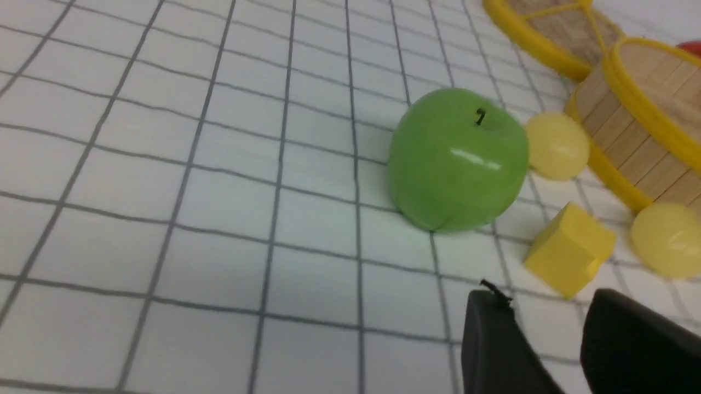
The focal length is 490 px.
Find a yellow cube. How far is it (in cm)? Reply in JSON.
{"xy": [569, 248], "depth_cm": 28.7}
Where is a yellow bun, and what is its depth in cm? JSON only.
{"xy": [665, 238], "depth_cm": 34.1}
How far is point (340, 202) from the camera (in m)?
0.285
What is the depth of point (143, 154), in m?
0.258
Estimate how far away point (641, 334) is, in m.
0.097
